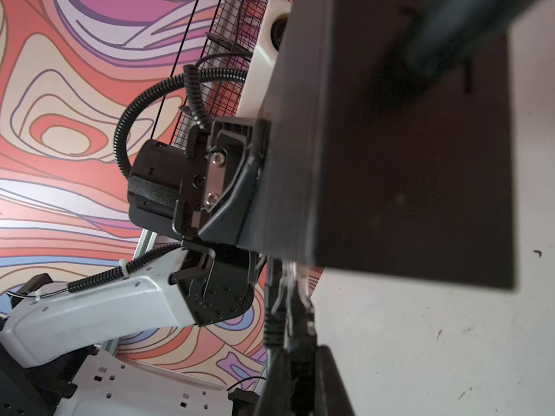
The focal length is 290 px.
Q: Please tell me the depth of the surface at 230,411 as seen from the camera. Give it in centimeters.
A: about 40.0 centimeters
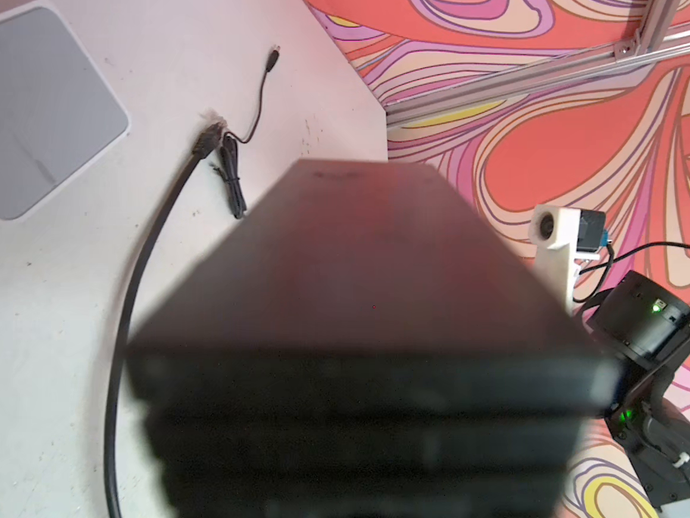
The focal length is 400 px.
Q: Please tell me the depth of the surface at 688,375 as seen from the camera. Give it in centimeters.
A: about 58.7 centimeters
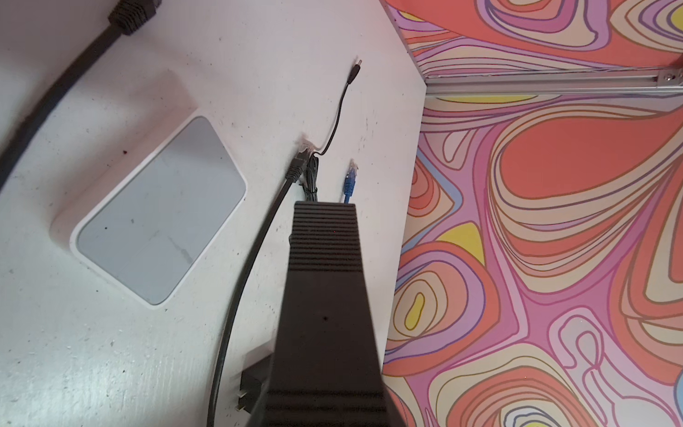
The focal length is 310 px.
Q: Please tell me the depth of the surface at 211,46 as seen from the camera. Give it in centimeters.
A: about 21.4 centimeters
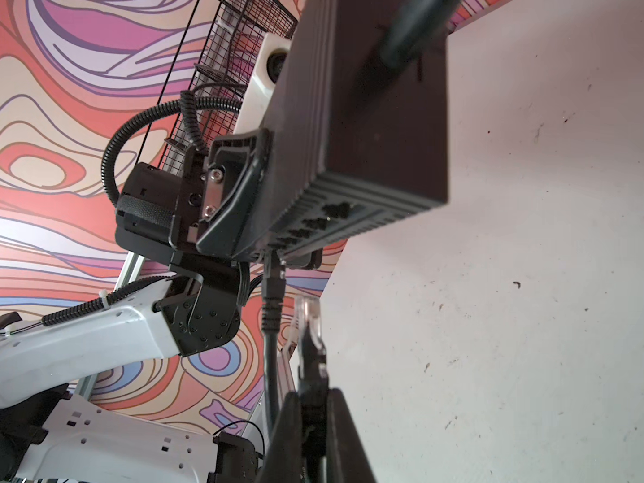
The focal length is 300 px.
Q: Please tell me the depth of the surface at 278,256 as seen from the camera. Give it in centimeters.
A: about 13.4 centimeters
